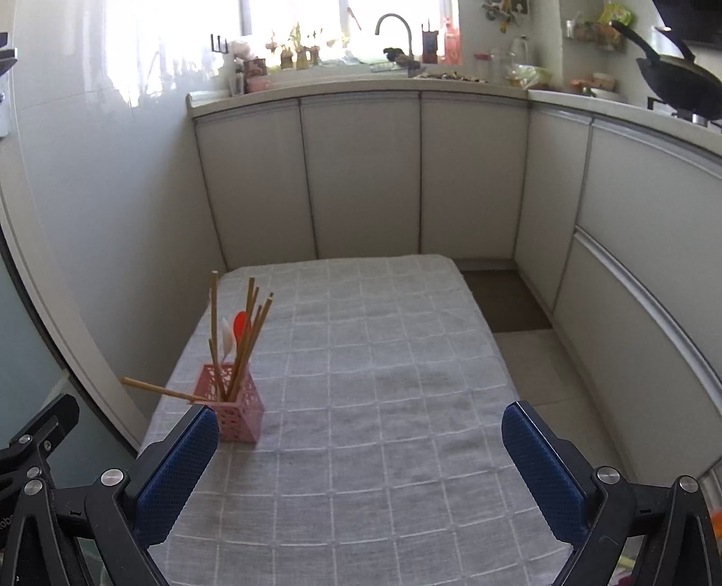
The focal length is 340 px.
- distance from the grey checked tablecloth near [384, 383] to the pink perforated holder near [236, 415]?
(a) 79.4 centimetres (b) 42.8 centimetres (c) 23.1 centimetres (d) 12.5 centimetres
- (c) 23.1 centimetres
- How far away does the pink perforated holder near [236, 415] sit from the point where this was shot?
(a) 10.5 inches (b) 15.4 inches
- (b) 15.4 inches
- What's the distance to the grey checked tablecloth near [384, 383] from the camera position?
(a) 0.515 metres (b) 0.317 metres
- (a) 0.515 metres
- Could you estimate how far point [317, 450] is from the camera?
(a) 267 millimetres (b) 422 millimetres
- (b) 422 millimetres
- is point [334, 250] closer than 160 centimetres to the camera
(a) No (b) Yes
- (b) Yes
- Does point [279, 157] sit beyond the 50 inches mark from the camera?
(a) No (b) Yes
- (a) No
